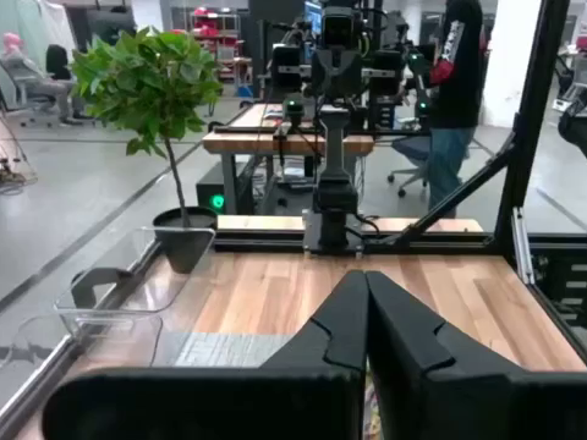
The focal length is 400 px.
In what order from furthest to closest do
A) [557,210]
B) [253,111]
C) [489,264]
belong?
[557,210], [253,111], [489,264]

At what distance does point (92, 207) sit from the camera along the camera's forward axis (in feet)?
10.790

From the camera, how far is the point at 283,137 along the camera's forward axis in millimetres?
1803

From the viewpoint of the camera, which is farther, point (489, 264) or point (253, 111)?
point (253, 111)

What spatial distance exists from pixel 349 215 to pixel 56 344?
0.573 meters

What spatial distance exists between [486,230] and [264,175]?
7.774 ft

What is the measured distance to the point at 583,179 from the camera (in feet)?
10.427

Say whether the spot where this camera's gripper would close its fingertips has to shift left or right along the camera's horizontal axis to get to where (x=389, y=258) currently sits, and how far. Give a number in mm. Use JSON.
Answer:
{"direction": "right", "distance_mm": 177}

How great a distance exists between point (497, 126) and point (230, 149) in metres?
3.787

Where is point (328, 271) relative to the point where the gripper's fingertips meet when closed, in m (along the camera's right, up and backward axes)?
(0.048, -0.081, -0.658)

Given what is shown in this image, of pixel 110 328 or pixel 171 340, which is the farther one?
pixel 171 340

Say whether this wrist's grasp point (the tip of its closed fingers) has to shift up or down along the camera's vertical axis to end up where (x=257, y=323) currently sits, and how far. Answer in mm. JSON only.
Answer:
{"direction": "down", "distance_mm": 144}

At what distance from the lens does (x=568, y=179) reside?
319.5 centimetres

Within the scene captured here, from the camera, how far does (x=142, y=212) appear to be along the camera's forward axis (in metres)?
3.175

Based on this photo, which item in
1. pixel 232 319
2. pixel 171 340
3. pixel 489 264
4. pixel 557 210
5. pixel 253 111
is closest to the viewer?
pixel 171 340

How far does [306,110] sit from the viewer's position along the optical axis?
1950 mm

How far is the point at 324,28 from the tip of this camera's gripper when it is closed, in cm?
54.6

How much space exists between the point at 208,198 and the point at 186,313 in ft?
5.689

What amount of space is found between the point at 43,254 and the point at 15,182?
161.4 cm

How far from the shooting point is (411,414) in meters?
0.065

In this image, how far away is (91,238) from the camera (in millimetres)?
2812

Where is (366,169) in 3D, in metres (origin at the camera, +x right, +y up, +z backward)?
(0.720, 0.498, -3.839)

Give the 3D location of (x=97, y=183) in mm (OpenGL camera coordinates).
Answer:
(-1771, 328, -3789)

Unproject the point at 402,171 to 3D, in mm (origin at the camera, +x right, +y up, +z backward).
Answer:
(1001, 440, -3529)

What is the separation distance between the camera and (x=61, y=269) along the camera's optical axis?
247.3cm

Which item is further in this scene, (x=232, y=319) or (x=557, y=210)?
(x=557, y=210)

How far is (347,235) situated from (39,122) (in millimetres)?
5687
